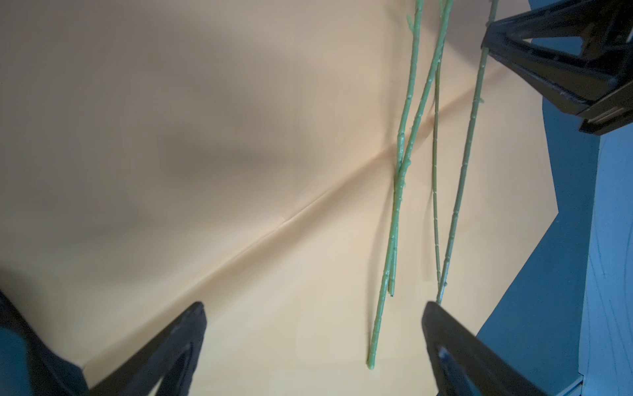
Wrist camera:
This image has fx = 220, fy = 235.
please estimate depth for pixel column 283, row 274 That's 16.5 cm.
How far is it from pixel column 256, row 324 over to pixel column 283, row 274? Roughly 3.7 cm in a straight line.
does pixel column 422, row 48 exceed 10 cm in distance from the camera
Return a boolean. true
Quick check: how far is pixel column 188, row 197 from pixel column 324, row 252? Roughly 10.4 cm in a straight line.
Can you tell how far pixel column 324, row 252 is from the camera? I'd say 17.8 cm.
What is the true 3D distance from pixel column 422, row 48 to pixel column 218, row 37? Close to 18.3 cm.
